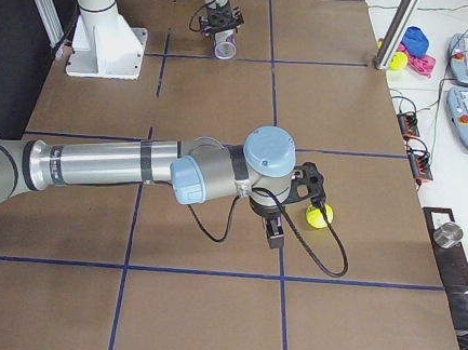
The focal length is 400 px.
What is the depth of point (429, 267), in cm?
102.2
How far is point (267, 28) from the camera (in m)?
1.572
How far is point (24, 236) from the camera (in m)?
1.069
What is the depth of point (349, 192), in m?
1.150
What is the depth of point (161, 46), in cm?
150.5
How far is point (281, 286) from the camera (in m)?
0.994
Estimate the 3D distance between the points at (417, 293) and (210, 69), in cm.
94.1
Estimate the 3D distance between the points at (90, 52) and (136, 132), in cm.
40.4
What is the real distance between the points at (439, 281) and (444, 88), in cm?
84.8
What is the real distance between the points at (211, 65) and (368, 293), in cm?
89.6
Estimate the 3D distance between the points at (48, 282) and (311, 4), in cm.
143.3
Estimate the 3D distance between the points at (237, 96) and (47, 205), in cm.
69.4
